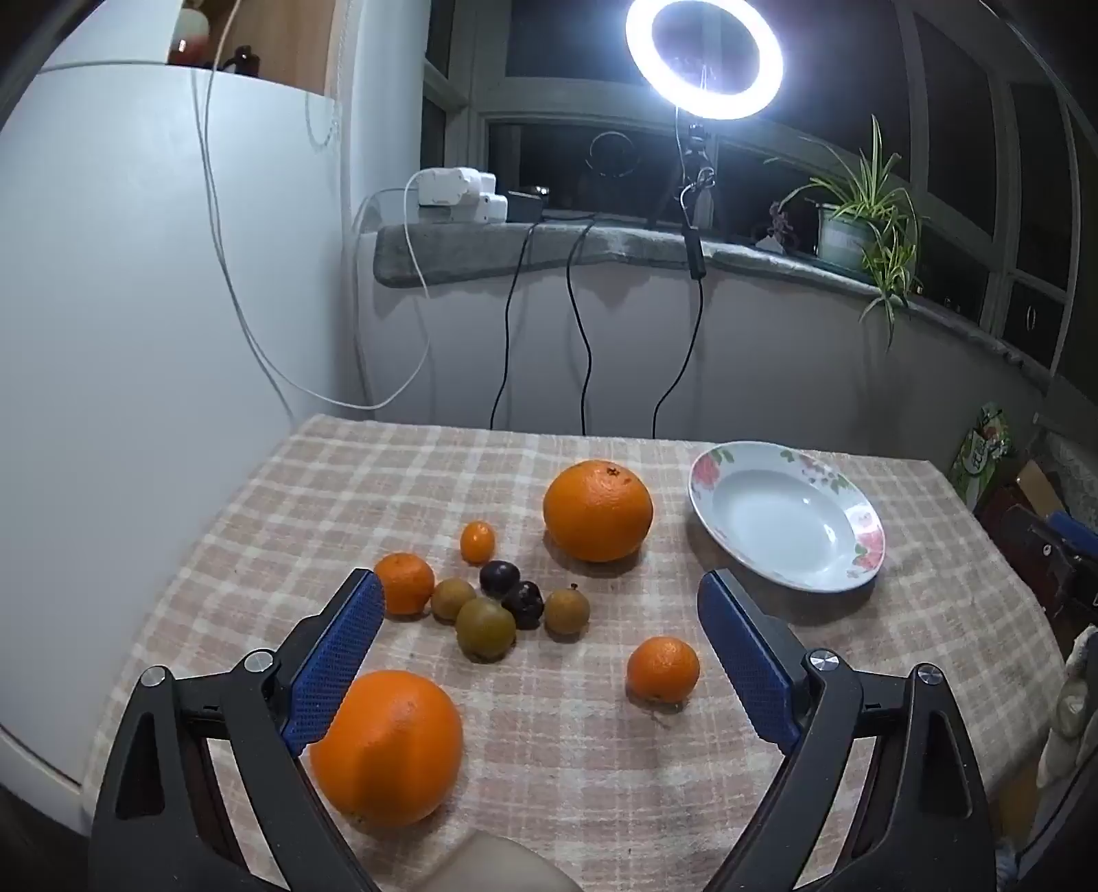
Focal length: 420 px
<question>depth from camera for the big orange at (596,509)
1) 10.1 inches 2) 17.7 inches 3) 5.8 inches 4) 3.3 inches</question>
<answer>1</answer>
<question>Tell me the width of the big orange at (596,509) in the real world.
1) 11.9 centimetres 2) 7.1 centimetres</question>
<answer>2</answer>
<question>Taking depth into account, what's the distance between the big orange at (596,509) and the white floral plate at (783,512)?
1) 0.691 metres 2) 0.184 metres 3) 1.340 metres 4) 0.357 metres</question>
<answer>2</answer>
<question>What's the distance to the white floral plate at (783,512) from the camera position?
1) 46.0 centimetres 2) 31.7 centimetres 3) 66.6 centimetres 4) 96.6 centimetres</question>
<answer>2</answer>
